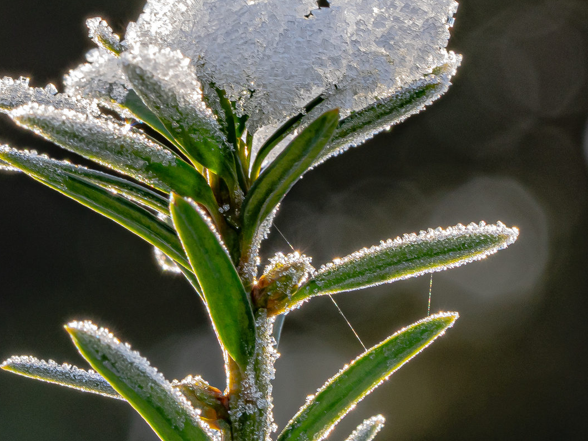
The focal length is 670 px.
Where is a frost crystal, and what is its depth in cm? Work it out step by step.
Position in the image: (296, 33)
Edge pixels: (130, 24), (447, 39)
Span in pixels = √((447 − 130)² + (39 − 24)²) = 317 px
Real span ≈ 2.4 cm
Depth = focal length × real span ÷ span in pixels = 670 × 2.4 ÷ 317 = 5.1 cm
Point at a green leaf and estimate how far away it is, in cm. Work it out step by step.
Position in the image: (408, 258)
Edge pixels: (292, 295), (516, 228)
Span in pixels = √((516 − 292)² + (295 − 228)²) = 234 px
Real span ≈ 1.7 cm
Depth = focal length × real span ÷ span in pixels = 670 × 1.7 ÷ 234 = 4.9 cm
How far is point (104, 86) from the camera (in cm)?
5.0
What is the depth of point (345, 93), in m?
0.050
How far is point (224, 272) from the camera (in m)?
0.044
